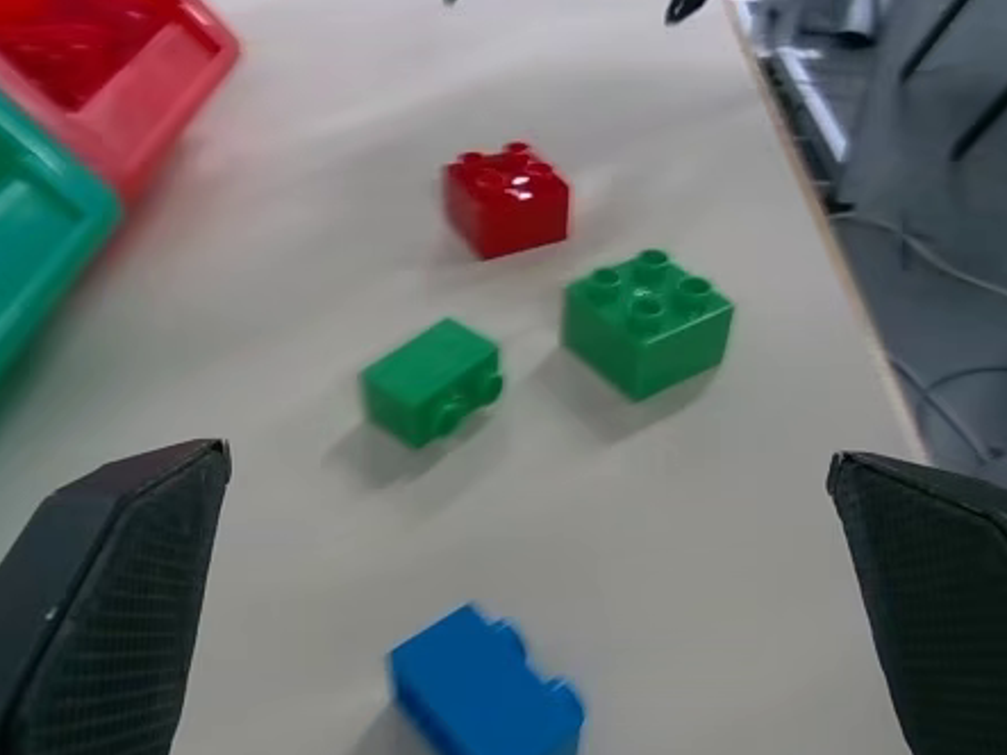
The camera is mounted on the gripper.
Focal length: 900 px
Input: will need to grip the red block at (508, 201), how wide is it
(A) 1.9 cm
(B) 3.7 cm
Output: (B)
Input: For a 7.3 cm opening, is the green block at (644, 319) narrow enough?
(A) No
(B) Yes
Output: (B)
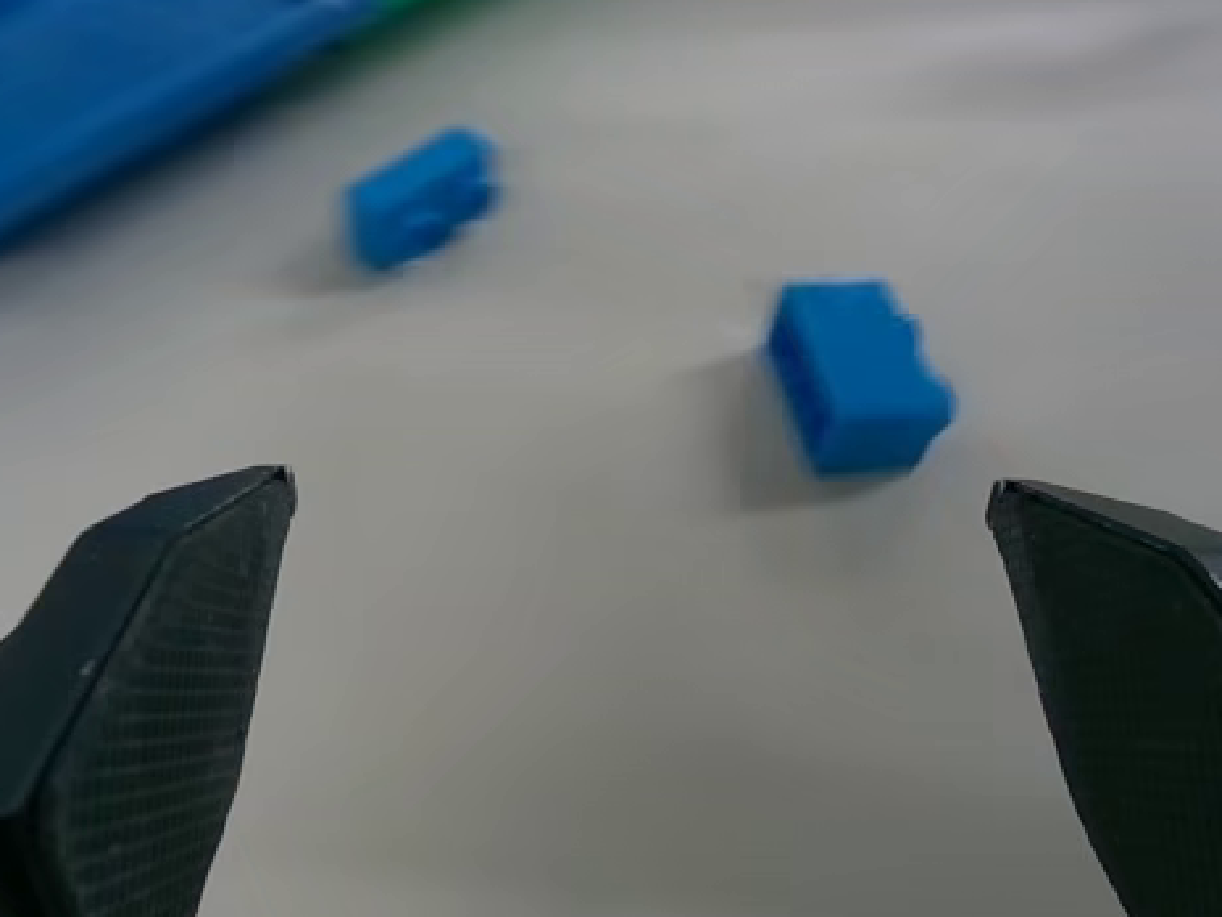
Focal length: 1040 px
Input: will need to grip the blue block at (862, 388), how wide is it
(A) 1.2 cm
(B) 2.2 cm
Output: (B)
